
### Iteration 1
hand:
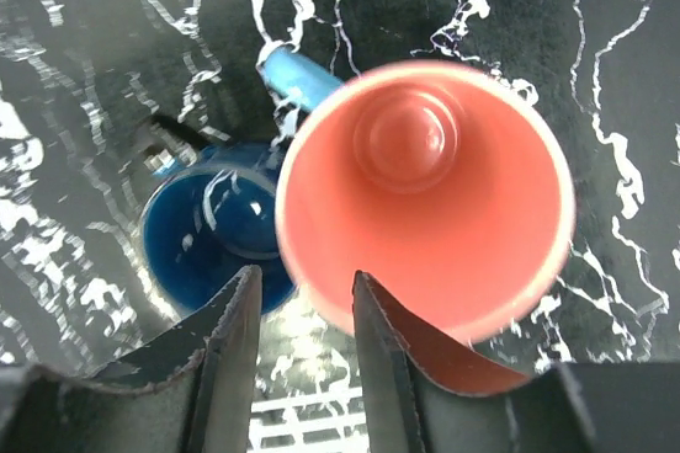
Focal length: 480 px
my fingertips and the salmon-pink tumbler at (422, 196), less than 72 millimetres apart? no
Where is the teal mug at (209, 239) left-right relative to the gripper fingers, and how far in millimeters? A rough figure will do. left by 63 millimetres

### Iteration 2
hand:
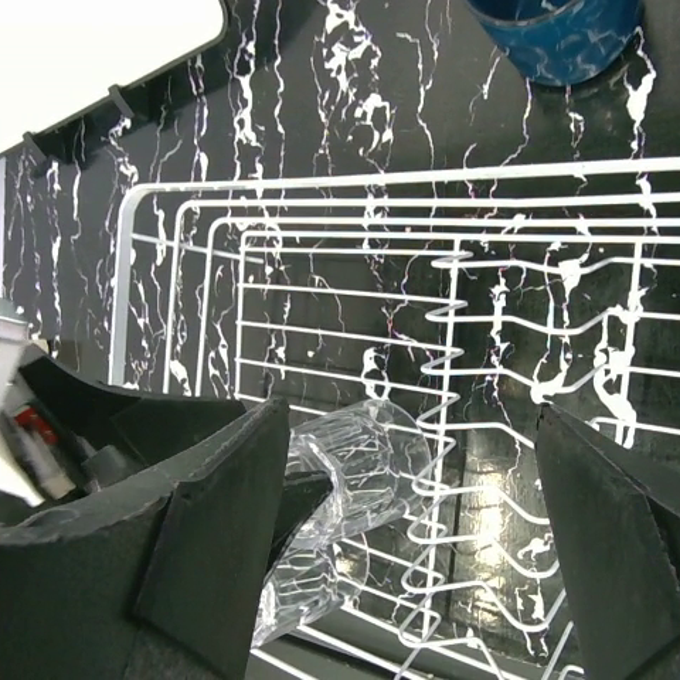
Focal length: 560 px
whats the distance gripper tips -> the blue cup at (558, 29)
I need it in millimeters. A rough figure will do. 232 millimetres
